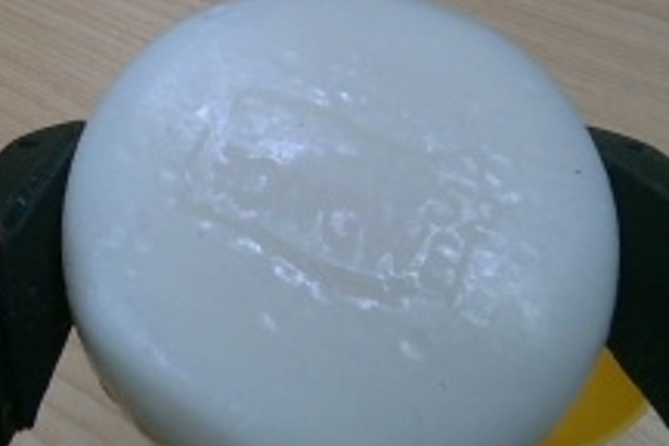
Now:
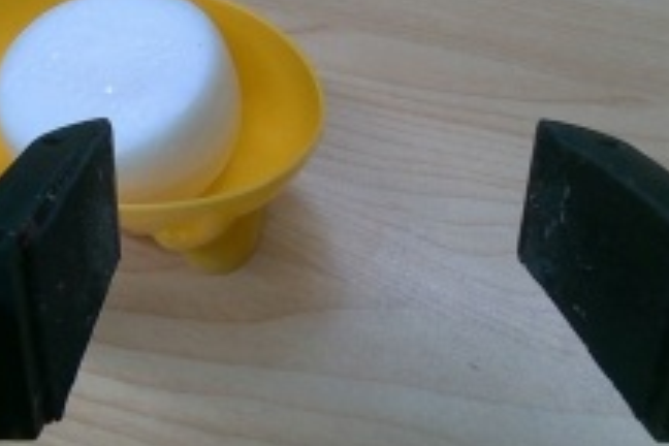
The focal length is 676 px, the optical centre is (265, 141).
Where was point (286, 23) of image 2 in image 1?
hidden
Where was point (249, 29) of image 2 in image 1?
hidden
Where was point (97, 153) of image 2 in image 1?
on the gripper
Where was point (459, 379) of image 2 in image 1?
out of view
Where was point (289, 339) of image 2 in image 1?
out of view
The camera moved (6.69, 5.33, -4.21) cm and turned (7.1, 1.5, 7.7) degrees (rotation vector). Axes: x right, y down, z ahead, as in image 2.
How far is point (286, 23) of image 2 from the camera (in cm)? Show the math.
Same point in image 1: hidden, so can't triangulate
Depth ≈ 26.4 cm
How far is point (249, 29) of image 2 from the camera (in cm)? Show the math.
Same point in image 1: hidden, so can't triangulate
Depth ≈ 19.2 cm
